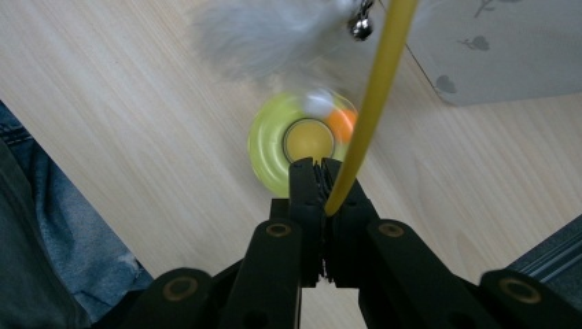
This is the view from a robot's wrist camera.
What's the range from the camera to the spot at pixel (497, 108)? 26.9 cm
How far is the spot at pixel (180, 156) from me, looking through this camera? 26.0 cm
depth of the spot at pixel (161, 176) 26.1 cm
